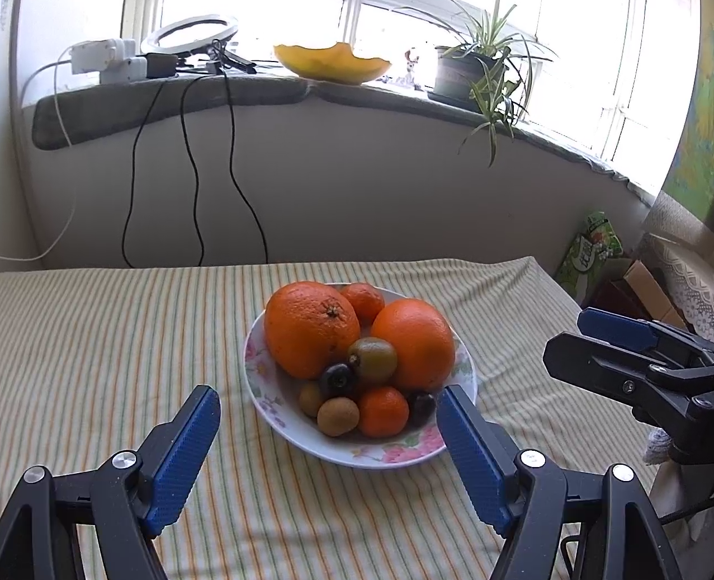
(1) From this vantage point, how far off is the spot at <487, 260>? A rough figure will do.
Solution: Maybe 714 millimeters.
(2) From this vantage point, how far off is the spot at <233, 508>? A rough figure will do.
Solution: Maybe 163 millimeters.
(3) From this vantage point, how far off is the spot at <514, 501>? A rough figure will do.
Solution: Maybe 62 millimeters.
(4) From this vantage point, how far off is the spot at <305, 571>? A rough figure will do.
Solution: Maybe 141 millimeters.
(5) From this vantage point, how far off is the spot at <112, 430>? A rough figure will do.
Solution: Maybe 179 millimeters.
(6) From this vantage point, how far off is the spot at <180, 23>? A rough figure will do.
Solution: Maybe 611 millimeters.
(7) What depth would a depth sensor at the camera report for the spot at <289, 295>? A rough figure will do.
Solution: Its depth is about 225 millimeters.
